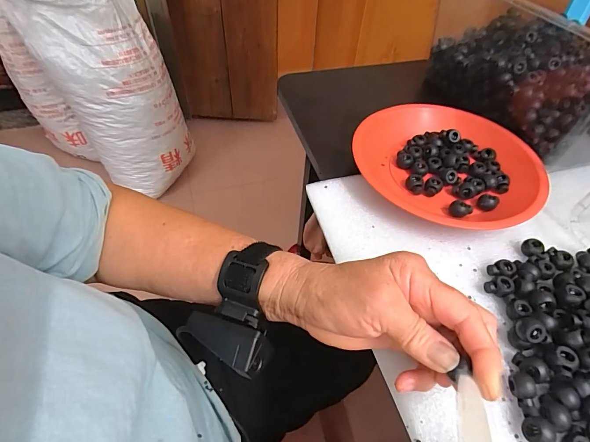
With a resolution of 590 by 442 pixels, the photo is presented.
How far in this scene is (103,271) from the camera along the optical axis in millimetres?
306

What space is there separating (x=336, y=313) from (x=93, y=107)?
1071mm

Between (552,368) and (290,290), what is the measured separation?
18.9 centimetres

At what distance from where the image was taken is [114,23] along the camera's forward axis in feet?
2.98

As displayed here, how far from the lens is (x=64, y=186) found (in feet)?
0.85

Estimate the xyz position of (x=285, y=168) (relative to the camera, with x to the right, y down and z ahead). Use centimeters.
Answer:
(-4.3, -22.8, 150.2)

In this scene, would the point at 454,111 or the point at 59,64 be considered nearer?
the point at 454,111

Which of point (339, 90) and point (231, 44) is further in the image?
point (231, 44)

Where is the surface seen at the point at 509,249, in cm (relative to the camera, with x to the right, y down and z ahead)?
(20.2, 2.7, 32.9)

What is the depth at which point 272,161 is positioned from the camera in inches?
59.66

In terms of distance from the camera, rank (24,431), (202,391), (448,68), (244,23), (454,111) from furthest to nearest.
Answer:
(244,23) → (448,68) → (454,111) → (202,391) → (24,431)

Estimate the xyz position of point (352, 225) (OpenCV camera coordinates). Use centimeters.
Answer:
(5.6, 0.4, 34.0)

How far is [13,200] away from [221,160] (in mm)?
1316

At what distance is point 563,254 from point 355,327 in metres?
0.22

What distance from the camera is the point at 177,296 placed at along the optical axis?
1.009 ft

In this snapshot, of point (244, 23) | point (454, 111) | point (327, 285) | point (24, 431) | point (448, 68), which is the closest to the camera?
point (24, 431)

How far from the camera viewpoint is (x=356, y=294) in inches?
8.70

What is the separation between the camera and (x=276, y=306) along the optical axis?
26.6cm

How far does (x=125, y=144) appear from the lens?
111.9cm

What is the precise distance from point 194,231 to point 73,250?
0.292 feet

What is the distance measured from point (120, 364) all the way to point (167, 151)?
1082mm

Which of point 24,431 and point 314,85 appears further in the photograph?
point 314,85

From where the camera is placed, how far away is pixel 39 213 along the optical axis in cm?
23.1
